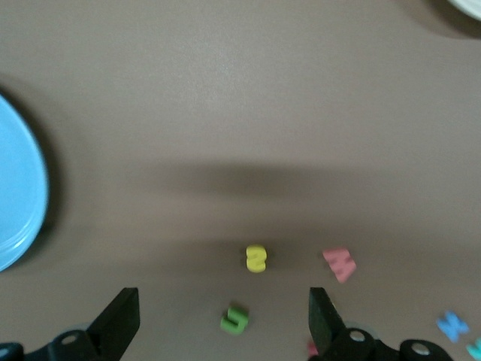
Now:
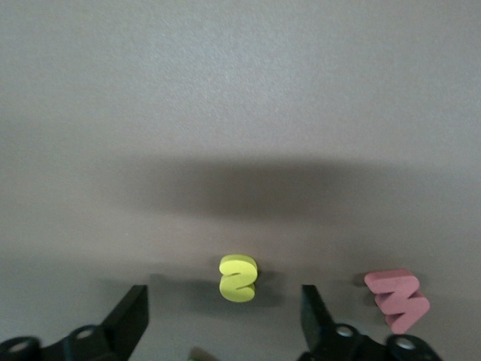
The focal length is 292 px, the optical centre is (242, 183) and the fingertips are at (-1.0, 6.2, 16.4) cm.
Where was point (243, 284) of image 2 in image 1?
[259, 262]
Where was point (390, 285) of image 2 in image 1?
[335, 256]
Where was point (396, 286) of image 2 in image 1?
[338, 257]
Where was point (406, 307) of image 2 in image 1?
[345, 268]
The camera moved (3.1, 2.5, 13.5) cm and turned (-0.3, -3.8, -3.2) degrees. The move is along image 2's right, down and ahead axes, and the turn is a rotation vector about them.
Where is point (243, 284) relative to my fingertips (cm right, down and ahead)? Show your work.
Match in image 1: (259, 262)
Lens distortion: small
Corrected for the turn = (259, 262) rotated by (0.3, 3.8, 3.2) degrees = (274, 262)
Parallax in x = 274 - 243 = 31 px
Pixels from centre = 274 - 242 = 32 px
Depth = (focal length * move right - pixels from centre * move ahead) / parallax = (292 * 3.1 - 32 * 13.5) / 31 = (905.2 - 432) / 31 = 473.2 / 31 = 15.3 cm
Right of the camera = (x - centre x) * depth / focal length = (243 - 242) * 15.3 / 292 = 0.1 cm
Down from the camera = (y - centre y) * depth / focal length = (284 - 183) * 15.3 / 292 = 5.3 cm
From the fingertips = (right, down, depth) - fingertips = (0.1, 5.3, 15.3) - (-1.0, 6.2, 16.4) = (1.1, -0.9, -1.1) cm
Between the fingers? maybe
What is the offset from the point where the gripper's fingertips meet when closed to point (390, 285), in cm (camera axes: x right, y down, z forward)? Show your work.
Match in image 1: (335, 256)
Lens distortion: small
Corrected for the turn = (335, 256) rotated by (0.3, 3.8, 3.2) degrees = (352, 262)
Parallax in x = 352 - 390 = -38 px
Pixels from centre = 352 - 242 = 110 px
Depth = (focal length * move right - pixels from centre * move ahead) / parallax = (292 * 3.1 - 110 * 13.5) / (-38) = (905.2 - 1485) / (-38) = -579.8 / (-38) = 15.3 cm
Right of the camera = (x - centre x) * depth / focal length = (390 - 242) * 15.3 / 292 = 7.8 cm
Down from the camera = (y - centre y) * depth / focal length = (285 - 183) * 15.3 / 292 = 5.3 cm
From the fingertips = (right, down, depth) - fingertips = (7.8, 5.3, 15.3) - (-1.0, 6.2, 16.4) = (8.8, -0.9, -1.1) cm
Between the fingers? no
